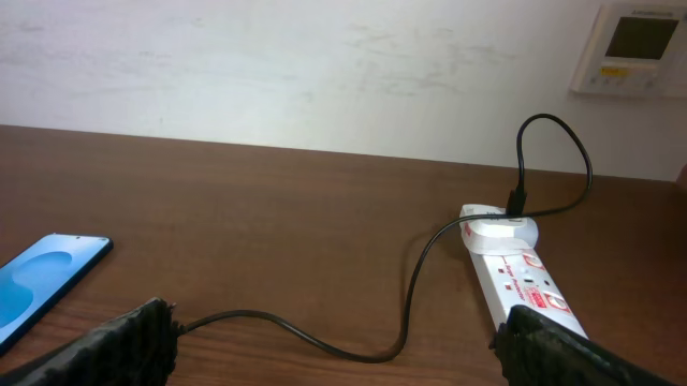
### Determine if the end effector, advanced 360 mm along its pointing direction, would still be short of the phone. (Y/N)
N

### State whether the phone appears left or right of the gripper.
left

